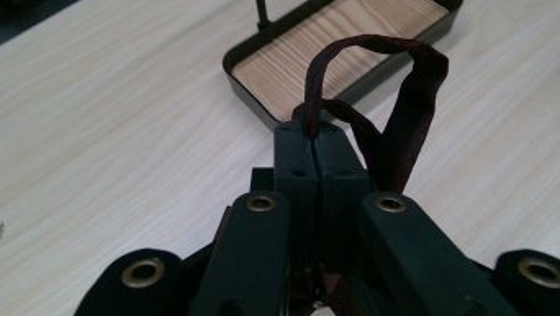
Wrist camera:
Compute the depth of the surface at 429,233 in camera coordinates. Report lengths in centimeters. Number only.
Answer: 7
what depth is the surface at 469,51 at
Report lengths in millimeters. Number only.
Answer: 304
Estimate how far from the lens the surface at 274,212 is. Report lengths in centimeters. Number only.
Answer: 7
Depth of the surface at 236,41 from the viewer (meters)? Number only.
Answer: 0.34
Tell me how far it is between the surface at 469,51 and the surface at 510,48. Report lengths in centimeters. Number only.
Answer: 3
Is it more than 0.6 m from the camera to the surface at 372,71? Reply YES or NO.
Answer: NO
